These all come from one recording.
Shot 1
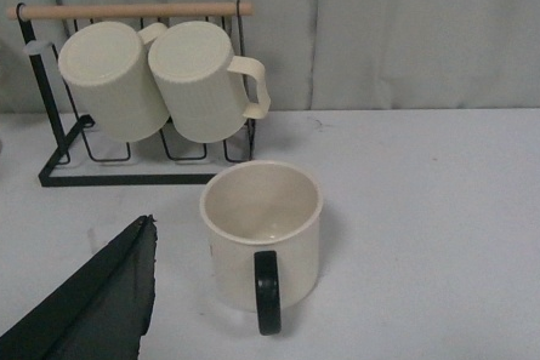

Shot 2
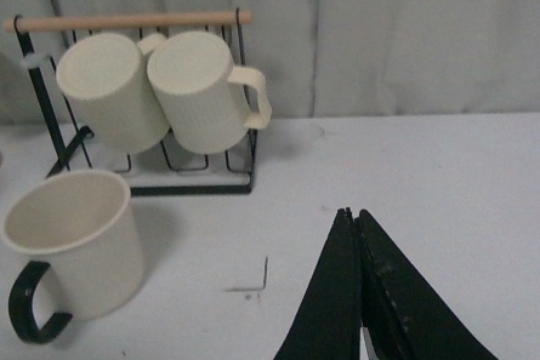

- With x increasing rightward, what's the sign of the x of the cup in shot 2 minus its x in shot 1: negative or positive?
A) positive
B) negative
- B
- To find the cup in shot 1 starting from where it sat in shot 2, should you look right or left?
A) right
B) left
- A
